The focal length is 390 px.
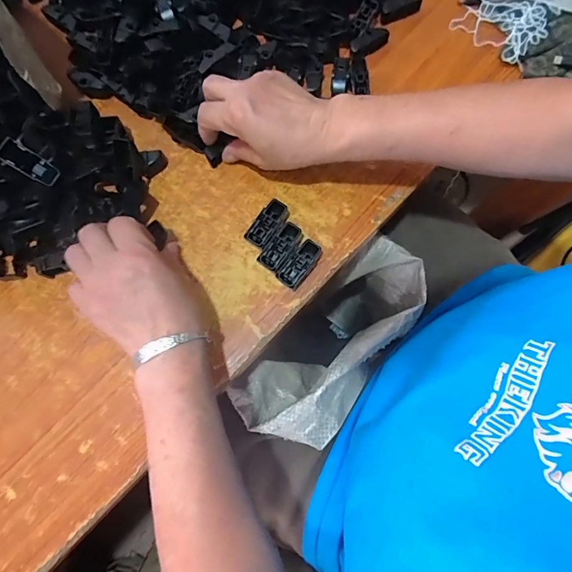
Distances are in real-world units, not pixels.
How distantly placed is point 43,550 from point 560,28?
28.60 inches

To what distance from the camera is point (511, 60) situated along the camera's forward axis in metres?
0.42

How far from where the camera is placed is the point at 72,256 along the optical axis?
322 millimetres

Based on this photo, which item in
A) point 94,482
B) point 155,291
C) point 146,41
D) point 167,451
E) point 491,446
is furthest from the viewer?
point 146,41

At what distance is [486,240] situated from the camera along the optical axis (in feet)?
1.62

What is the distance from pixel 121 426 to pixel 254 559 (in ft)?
0.59

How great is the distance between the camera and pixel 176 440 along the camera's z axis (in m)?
0.28

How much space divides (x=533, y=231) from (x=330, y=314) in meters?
0.40

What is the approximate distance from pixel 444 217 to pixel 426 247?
54mm

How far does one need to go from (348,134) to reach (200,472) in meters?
0.28

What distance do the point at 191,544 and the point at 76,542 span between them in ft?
0.55

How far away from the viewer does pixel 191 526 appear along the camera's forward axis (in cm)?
25.6

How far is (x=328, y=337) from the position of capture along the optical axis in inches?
31.83

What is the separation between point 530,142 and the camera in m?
0.29

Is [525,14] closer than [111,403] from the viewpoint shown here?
No

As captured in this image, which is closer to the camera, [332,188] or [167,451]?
[167,451]

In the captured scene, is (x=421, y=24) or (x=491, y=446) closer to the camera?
(x=491, y=446)

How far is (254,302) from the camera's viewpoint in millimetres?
385

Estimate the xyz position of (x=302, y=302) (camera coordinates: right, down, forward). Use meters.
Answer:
(0.017, 0.016, 0.383)

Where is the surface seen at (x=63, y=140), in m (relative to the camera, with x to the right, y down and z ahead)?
(-0.217, -0.142, 0.390)

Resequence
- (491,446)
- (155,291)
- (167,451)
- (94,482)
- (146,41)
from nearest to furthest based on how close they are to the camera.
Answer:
(491,446)
(167,451)
(155,291)
(94,482)
(146,41)

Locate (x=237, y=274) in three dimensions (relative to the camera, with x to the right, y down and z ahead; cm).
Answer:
(-4.8, -1.1, 39.0)

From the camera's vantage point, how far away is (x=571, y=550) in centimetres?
16.8
